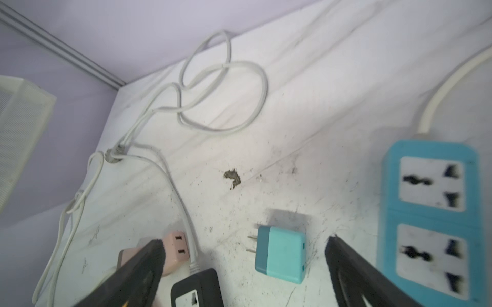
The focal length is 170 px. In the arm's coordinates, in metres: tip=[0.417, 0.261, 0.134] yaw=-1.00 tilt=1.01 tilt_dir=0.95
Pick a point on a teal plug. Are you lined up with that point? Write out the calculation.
Teal plug: at (280, 244)
Where the gripper would land if it went straight down: (289, 241)
Offset right in the image ≈ -0.009 m
Offset up in the image ≈ -0.003 m
Image right, in the arm's axes = (cos(yaw), sin(yaw)) = (cos(-1.00), sin(-1.00)) = (0.540, -0.841)
Image up, in the arm's axes = (-sin(yaw), cos(yaw)) = (0.841, 0.540)
Move = offset right × image right + offset up × image up = -0.009 × (0.540, -0.841) + (-0.003) × (0.841, 0.540) = (-0.007, 0.006) m
Goal = tip + move = (0.417, 0.261) + (-0.007, 0.006) = (0.410, 0.267) m
Distance to move = √((-0.007)² + 0.006²) = 0.009 m
Lined up (within 0.02 m)? 0.009 < 0.02, so yes
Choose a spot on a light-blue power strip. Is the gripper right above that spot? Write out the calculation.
Light-blue power strip: at (431, 246)
Where the gripper would land if it went straight down: (289, 241)
Offset right in the image ≈ 0.100 m
Offset up in the image ≈ -0.002 m
Image right, in the arm's axes = (cos(yaw), sin(yaw)) = (cos(-1.00), sin(-1.00)) = (0.540, -0.841)
Image up, in the arm's axes = (-sin(yaw), cos(yaw)) = (0.841, 0.540)
Move = offset right × image right + offset up × image up = 0.100 × (0.540, -0.841) + (-0.002) × (0.841, 0.540) = (0.052, -0.085) m
Goal = tip + move = (0.417, 0.261) + (0.052, -0.085) = (0.469, 0.176) m
Distance to move = √(0.052² + (-0.085)²) = 0.100 m
Lined up (within 0.02 m)? 0.100 ≥ 0.02, so no
